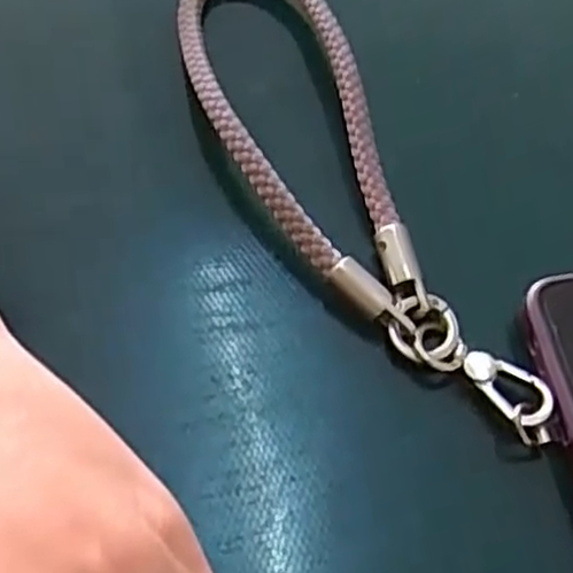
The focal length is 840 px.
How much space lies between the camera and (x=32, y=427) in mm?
147

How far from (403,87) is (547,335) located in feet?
0.683

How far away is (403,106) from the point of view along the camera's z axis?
16.37 inches

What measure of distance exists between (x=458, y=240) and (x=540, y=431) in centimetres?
28.0

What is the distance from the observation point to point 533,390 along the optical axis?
22.3cm

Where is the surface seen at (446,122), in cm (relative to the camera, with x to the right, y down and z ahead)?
(8.2, -8.4, 42.6)

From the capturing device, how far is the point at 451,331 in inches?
9.13

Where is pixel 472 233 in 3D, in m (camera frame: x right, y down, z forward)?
(0.109, -0.031, 0.487)

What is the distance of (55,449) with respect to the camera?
0.146 meters

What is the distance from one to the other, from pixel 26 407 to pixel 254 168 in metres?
0.112

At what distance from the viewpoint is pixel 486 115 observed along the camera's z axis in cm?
42.2

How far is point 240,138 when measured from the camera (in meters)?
0.244

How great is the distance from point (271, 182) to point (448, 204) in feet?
0.835

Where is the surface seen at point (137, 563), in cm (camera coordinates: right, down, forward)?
(-2.4, 4.5, 14.0)

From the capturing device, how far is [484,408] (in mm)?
229

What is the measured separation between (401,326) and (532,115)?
0.234 metres

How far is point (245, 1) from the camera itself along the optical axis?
0.303m
